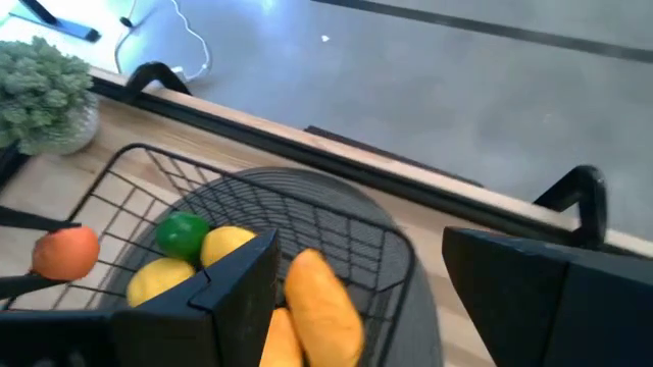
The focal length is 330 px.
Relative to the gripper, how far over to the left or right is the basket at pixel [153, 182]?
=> 25.0 cm to the left.
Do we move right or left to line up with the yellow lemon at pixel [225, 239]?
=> Left.
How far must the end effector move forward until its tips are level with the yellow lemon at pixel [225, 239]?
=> 20.1 cm.
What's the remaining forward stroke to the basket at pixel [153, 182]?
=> 31.5 cm.
